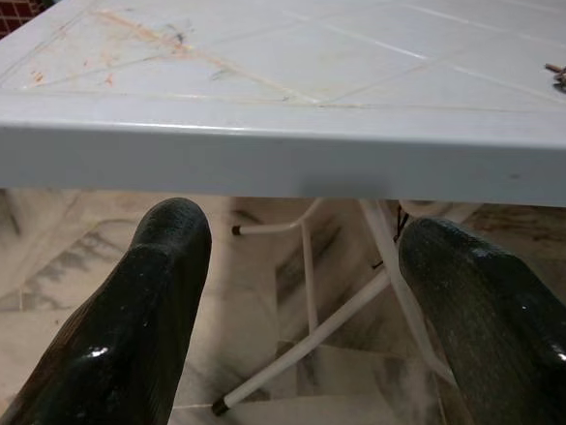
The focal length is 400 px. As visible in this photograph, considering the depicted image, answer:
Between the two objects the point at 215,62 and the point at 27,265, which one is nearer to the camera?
the point at 215,62

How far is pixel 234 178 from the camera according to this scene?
0.21 metres

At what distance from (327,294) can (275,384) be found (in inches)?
9.97

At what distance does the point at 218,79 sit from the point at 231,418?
28.89 inches

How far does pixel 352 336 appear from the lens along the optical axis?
0.89 m

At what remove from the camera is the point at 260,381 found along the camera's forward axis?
2.540 ft

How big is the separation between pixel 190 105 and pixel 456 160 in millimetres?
142

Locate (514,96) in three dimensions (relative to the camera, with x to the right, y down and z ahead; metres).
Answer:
(0.141, -0.071, 0.236)

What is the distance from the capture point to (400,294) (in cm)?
61.2

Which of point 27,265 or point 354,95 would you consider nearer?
point 354,95

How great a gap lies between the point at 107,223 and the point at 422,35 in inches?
39.95

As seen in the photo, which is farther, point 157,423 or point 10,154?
point 10,154

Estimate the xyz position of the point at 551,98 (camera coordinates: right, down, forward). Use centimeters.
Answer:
(16.5, -7.0, 23.8)

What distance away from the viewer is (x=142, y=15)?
31.7 centimetres

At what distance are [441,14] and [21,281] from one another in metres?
1.04

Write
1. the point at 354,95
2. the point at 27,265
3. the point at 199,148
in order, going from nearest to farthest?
the point at 199,148, the point at 354,95, the point at 27,265

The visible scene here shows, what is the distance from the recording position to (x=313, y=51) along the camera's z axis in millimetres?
274

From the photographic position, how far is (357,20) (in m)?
0.33

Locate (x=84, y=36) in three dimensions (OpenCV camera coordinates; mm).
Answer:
(-141, -125, 277)

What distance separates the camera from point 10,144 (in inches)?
7.67

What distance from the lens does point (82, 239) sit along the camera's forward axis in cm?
105.9

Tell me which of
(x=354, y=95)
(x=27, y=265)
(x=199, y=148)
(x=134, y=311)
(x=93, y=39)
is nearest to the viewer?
(x=134, y=311)

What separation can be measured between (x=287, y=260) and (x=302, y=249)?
57mm
